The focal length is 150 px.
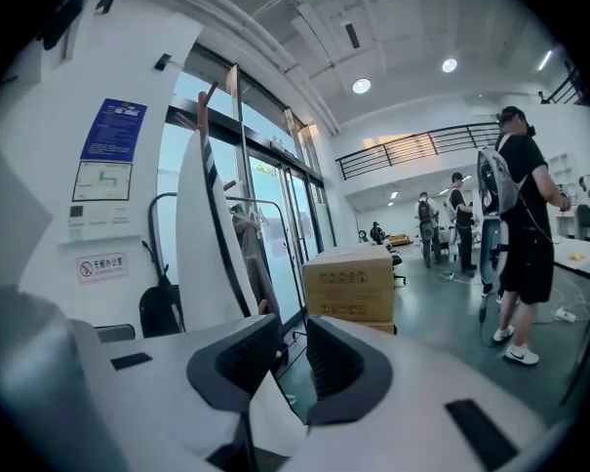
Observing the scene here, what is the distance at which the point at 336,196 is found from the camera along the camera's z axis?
11.806 ft

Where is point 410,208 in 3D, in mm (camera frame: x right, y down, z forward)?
(4259, -1050, 4631)

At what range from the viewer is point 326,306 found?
22.29 inches

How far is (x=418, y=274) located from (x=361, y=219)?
294.0cm

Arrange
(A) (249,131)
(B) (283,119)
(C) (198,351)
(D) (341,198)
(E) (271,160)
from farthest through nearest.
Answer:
(D) (341,198) > (B) (283,119) > (E) (271,160) > (A) (249,131) > (C) (198,351)

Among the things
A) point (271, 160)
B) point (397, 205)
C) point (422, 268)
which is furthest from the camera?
point (397, 205)

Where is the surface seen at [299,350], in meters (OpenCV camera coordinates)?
(0.051, 1.160, 1.266)

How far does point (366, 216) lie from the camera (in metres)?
5.062

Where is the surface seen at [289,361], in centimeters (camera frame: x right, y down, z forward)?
(-5.4, 118.2, 113.6)

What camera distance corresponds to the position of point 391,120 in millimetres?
3544

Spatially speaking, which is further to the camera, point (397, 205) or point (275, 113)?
point (397, 205)

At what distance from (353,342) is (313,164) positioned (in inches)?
161.65

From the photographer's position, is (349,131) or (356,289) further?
(349,131)

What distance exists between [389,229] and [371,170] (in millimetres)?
2340

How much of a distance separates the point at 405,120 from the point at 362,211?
3429 millimetres

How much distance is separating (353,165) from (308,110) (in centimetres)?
212.1

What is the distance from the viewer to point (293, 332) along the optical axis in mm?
1556

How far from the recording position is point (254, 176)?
1.746m

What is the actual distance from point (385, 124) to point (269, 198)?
4845mm

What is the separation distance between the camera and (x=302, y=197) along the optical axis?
2.725 meters

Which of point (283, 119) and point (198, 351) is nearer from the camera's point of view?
point (198, 351)

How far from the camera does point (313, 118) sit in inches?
143.90

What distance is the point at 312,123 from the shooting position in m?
3.774
